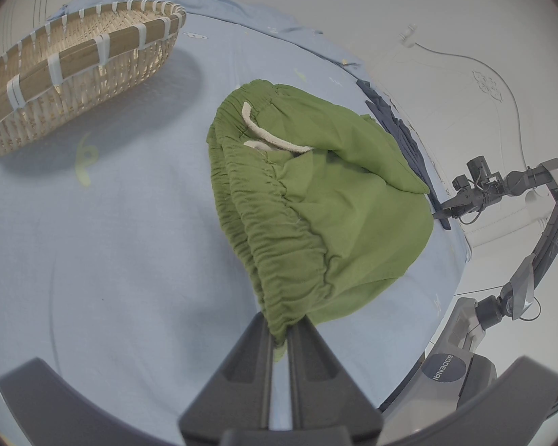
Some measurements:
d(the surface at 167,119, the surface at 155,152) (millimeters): 42
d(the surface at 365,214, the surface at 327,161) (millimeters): 65
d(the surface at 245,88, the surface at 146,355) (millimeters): 213
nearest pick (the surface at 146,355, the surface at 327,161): surface at 146,355
